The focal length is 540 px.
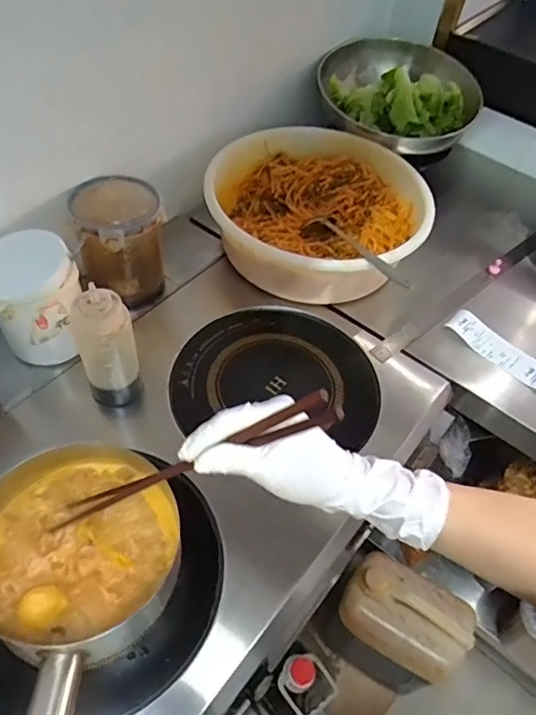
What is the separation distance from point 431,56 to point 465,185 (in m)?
0.25

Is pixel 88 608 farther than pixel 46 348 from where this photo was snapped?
No

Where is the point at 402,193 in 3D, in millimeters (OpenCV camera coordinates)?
(222, -271, 889)

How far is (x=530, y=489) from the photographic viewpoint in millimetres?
890

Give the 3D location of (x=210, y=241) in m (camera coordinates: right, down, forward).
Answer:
(-0.098, -0.198, 0.921)

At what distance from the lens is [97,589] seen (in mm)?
529

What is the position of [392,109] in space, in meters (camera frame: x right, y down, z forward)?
(0.216, -0.430, 0.929)

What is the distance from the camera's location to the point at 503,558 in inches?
14.77

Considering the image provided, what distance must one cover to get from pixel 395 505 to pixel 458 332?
0.51 metres

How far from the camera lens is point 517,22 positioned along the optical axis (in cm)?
120.6

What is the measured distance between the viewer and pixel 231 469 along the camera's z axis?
390 mm

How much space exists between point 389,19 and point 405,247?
1.977ft

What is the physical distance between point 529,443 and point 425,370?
0.17 metres

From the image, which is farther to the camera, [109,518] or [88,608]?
[109,518]

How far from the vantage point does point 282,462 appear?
15.45 inches

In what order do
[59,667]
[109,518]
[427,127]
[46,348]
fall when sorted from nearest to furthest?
[59,667] → [109,518] → [46,348] → [427,127]

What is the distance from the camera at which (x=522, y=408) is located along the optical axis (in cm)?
74.6

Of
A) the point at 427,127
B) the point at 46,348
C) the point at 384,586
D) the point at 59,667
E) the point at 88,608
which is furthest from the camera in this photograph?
the point at 384,586

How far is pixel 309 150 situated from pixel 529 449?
600 millimetres

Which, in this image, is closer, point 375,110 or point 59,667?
point 59,667

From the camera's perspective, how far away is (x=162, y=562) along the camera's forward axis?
1.807 feet

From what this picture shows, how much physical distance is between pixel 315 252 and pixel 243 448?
482 mm

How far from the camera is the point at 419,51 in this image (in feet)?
3.26
